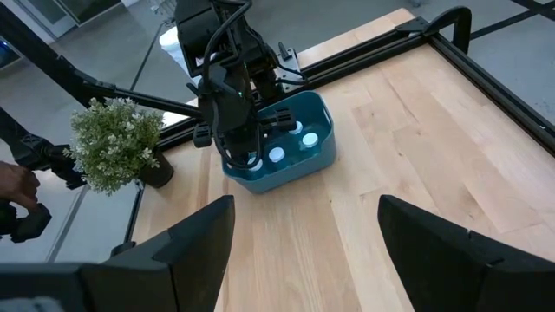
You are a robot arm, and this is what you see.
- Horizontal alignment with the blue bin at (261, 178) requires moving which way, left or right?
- left
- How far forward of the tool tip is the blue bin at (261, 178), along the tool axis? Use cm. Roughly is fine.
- about 34 cm
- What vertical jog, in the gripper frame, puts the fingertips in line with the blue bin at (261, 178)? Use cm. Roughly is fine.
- down 15 cm
